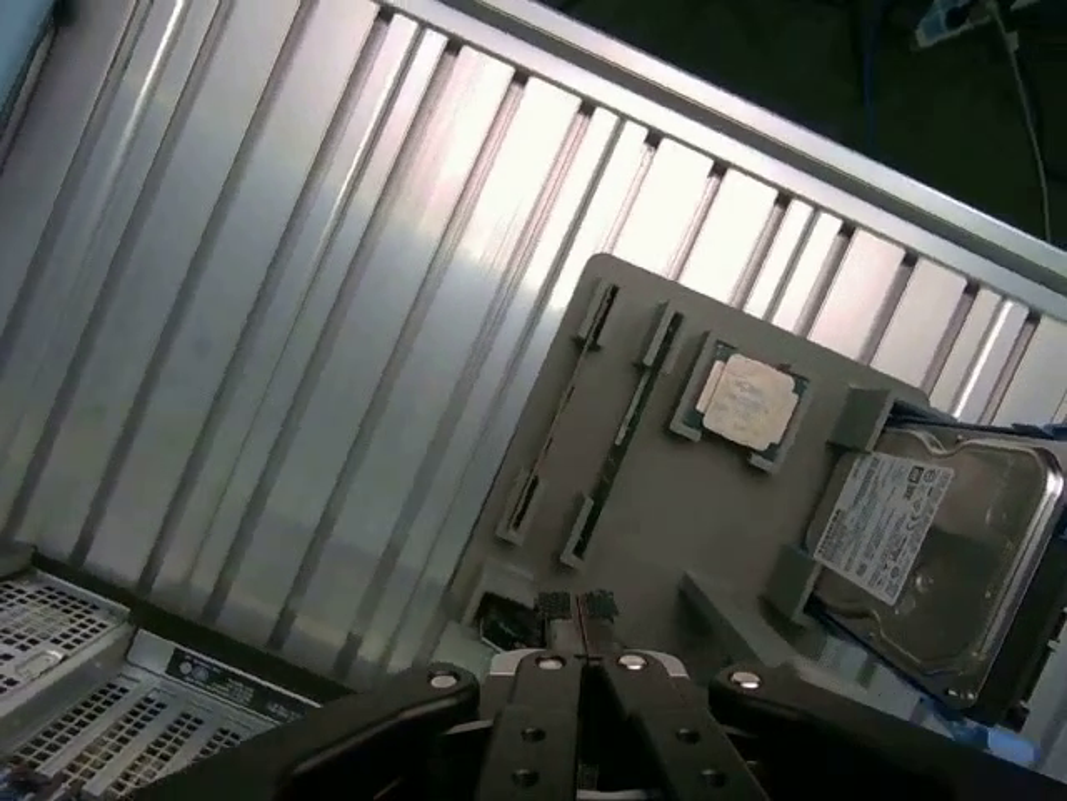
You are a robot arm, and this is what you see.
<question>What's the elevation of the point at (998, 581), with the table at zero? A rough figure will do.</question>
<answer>Around 15cm</answer>
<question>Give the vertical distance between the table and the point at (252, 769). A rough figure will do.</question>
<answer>Around 29cm</answer>
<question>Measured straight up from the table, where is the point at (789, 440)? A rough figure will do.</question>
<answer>Around 2cm</answer>
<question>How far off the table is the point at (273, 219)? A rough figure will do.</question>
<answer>Around 0cm</answer>
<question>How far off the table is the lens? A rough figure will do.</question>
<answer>Around 36cm</answer>
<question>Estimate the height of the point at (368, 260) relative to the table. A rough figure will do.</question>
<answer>Around 0cm</answer>
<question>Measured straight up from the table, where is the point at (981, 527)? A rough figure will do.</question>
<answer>Around 13cm</answer>
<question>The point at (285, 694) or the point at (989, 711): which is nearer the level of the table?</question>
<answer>The point at (285, 694)</answer>
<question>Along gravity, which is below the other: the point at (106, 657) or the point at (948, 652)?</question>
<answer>The point at (106, 657)</answer>
